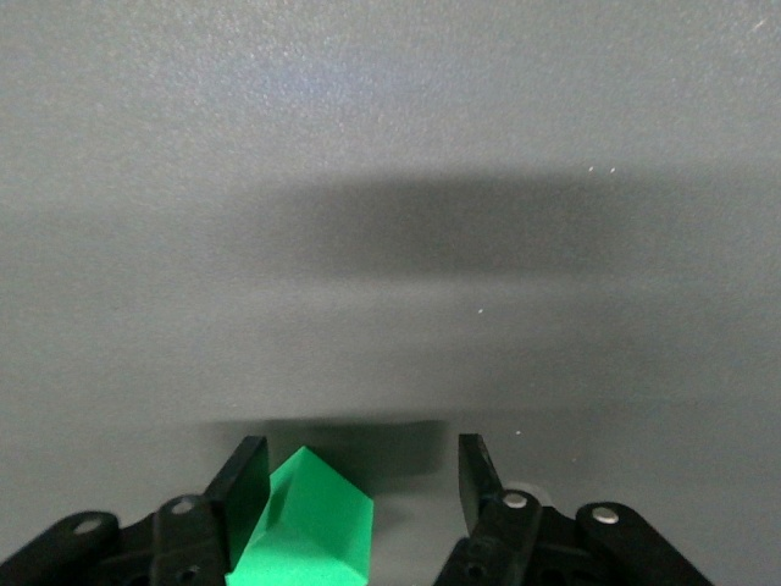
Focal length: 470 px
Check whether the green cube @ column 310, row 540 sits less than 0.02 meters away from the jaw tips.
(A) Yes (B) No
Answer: B
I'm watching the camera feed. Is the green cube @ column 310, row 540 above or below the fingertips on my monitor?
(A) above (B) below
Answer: B
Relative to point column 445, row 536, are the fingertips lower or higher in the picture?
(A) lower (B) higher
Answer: B
